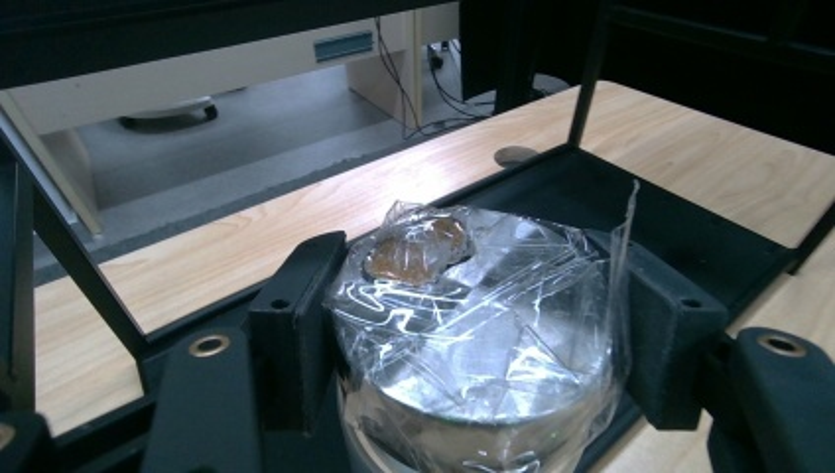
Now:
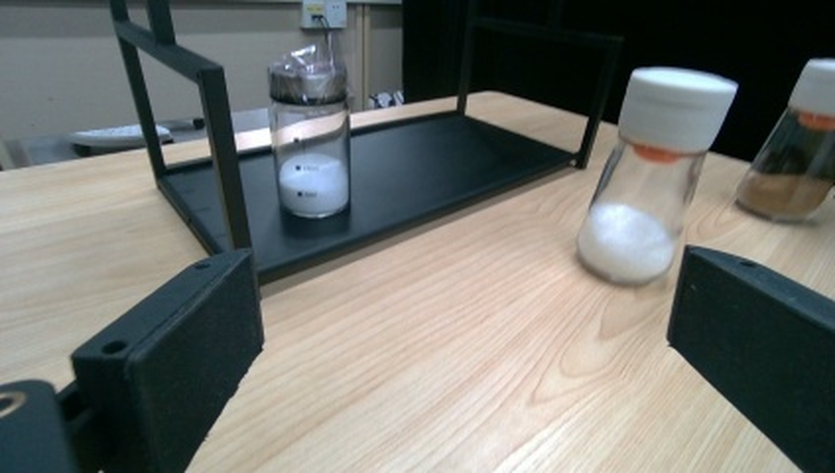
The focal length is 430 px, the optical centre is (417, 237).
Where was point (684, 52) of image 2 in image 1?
out of view
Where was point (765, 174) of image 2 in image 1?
out of view
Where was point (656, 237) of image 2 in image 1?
out of view
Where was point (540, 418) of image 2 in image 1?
out of view
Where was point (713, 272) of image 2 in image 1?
on the gripper
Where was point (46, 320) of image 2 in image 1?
out of view
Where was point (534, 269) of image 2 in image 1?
out of view
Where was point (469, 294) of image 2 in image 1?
out of view
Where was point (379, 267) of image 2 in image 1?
out of view
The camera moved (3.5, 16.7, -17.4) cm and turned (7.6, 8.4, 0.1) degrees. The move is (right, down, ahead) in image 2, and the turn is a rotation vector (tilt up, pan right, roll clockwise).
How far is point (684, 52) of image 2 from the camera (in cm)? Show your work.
Same point in image 1: out of view, so can't triangulate
Depth by eye ≈ 86.9 cm
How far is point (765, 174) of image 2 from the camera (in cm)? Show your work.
Same point in image 1: out of view, so can't triangulate
Depth by eye ≈ 47.6 cm
